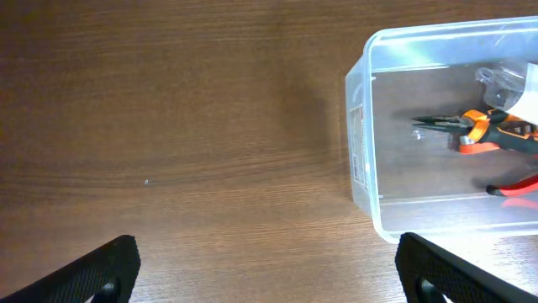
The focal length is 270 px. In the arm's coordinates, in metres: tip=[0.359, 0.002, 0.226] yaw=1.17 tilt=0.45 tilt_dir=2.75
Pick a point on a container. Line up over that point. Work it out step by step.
Container: pixel (419, 182)
Going straight down, the gripper lands at: (269, 179)
Offset right in the picture ~ 0.183 m
Offset up in the picture ~ -0.002 m
Picture right, in the arm's axes = (cos(yaw), sin(yaw)) = (cos(1.17), sin(1.17)) = (0.390, 0.921)
Picture up, in the arm's axes = (-sin(yaw), cos(yaw)) = (-0.921, 0.390)
Move = offset right * picture right + offset up * picture up = 0.183 * (0.390, 0.921) + (-0.002) * (-0.921, 0.390) = (0.073, 0.168) m
Target = tip + move = (0.359, 0.002) + (0.073, 0.168) = (0.432, 0.170) m
Distance to move = sqrt(0.073**2 + 0.168**2) = 0.183 m
Lined up to begin with (within 0.02 m)? 0.183 >= 0.02, so no
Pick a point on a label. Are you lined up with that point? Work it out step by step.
Label: pixel (524, 109)
Going straight down, the gripper lands at: (269, 179)
Offset right in the picture ~ 0.266 m
Offset up in the picture ~ 0.081 m
Picture right, in the arm's axes = (cos(yaw), sin(yaw)) = (cos(1.17), sin(1.17)) = (0.390, 0.921)
Picture up, in the arm's axes = (-sin(yaw), cos(yaw)) = (-0.921, 0.390)
Move = offset right * picture right + offset up * picture up = 0.266 * (0.390, 0.921) + 0.081 * (-0.921, 0.390) = (0.029, 0.277) m
Target = tip + move = (0.359, 0.002) + (0.029, 0.277) = (0.388, 0.279) m
Distance to move = sqrt(0.029**2 + 0.277**2) = 0.279 m
Lined up (within 0.02 m)? 0.279 >= 0.02, so no
